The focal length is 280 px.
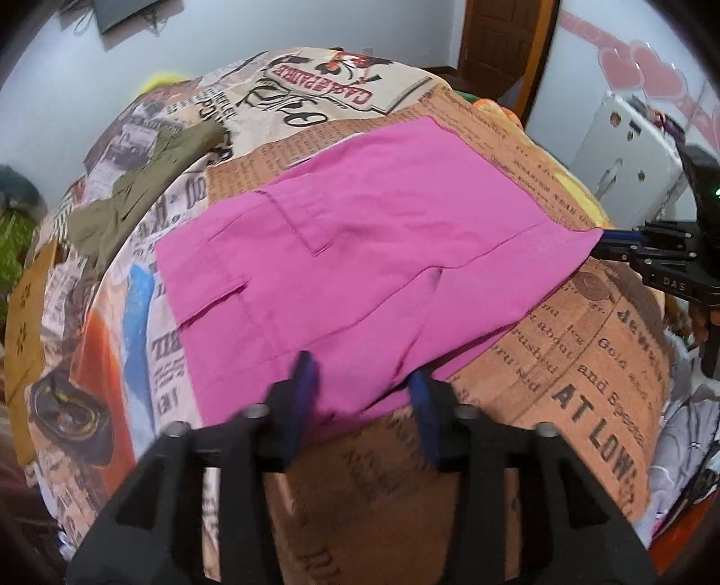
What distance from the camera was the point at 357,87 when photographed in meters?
0.402

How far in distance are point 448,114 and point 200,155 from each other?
369 mm

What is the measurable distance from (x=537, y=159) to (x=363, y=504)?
425mm

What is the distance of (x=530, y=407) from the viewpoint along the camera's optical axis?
0.333 feet

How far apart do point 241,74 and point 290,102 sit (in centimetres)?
29.4

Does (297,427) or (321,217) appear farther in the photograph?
(321,217)

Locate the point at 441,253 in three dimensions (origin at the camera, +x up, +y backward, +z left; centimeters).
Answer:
(2.5, -17.9, -5.4)

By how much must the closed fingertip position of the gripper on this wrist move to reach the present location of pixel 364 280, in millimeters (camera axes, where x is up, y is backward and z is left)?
(41, -32, -2)

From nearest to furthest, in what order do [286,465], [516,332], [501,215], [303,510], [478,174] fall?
[286,465] < [303,510] < [516,332] < [501,215] < [478,174]

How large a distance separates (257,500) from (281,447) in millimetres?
21

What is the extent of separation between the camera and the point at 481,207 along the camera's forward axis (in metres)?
0.217

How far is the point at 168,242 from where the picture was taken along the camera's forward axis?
0.586 ft

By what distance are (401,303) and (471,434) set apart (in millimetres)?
84

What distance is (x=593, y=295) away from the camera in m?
0.149

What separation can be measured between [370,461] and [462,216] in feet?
0.612

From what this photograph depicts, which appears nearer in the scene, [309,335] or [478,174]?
[309,335]

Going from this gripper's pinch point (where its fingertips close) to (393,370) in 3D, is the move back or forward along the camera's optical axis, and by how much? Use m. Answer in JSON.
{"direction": "back", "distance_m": 0.020}

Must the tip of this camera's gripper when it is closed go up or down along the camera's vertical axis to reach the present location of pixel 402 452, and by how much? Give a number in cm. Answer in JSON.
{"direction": "down", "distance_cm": 3.3}

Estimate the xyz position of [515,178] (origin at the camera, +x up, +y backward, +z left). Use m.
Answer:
(0.138, -0.286, -0.191)

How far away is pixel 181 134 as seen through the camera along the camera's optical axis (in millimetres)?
326

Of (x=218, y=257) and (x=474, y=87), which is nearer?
(x=218, y=257)

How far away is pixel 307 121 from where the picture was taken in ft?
1.111

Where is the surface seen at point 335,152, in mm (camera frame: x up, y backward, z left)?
(146, -268, 27)

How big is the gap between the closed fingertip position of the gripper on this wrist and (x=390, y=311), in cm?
3.0

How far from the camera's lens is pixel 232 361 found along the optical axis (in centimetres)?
12.8

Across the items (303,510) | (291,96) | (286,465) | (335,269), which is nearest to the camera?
(286,465)

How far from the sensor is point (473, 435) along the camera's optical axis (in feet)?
0.212
